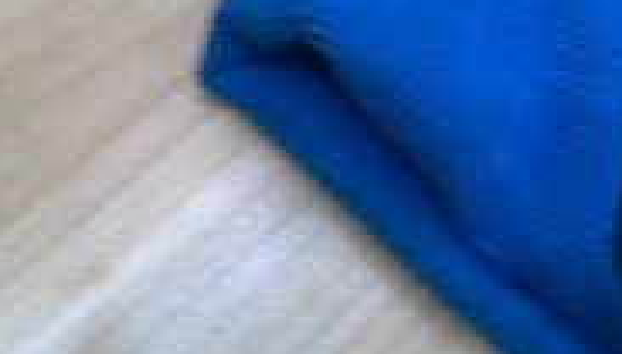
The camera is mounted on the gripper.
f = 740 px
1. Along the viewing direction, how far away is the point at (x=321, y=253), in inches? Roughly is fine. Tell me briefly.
From where the picture was taken, the point at (x=321, y=253) is about 6in away.
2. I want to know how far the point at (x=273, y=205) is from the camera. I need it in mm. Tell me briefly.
The z-distance from the camera to the point at (x=273, y=205) is 153mm.
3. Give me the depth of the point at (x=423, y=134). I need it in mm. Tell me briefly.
Relative to the camera, the point at (x=423, y=134) sits at a depth of 132mm.
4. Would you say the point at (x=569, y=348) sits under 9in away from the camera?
yes
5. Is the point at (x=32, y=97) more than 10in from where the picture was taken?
no
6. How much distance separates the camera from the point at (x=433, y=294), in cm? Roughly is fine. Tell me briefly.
Along the camera's viewing axis, the point at (x=433, y=294) is 15cm out.
